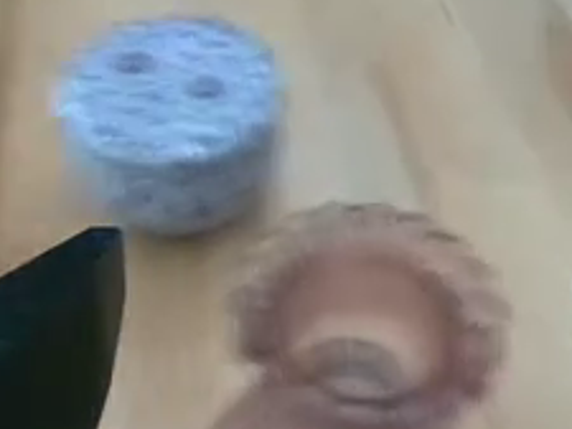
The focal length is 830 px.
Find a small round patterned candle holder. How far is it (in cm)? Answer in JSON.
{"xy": [169, 97], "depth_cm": 21.8}
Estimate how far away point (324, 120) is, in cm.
27.1
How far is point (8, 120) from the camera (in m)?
0.27
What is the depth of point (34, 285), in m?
0.09
